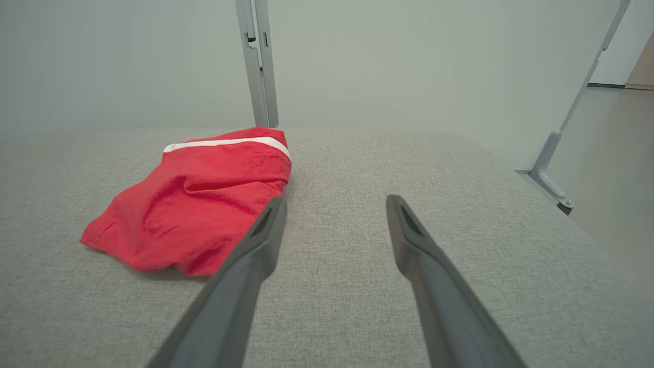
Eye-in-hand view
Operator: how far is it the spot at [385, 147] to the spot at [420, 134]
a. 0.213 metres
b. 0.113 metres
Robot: b. 0.113 metres
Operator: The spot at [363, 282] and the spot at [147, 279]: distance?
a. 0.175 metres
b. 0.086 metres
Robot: a. 0.175 metres
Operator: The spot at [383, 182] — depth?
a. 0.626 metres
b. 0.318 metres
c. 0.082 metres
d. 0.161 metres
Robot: b. 0.318 metres
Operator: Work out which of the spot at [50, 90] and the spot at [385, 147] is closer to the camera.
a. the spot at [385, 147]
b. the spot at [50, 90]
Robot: a. the spot at [385, 147]
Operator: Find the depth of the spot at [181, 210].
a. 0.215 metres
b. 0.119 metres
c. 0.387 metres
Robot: a. 0.215 metres
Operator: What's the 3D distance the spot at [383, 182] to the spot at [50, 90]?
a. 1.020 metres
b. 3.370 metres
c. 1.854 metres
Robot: a. 1.020 metres
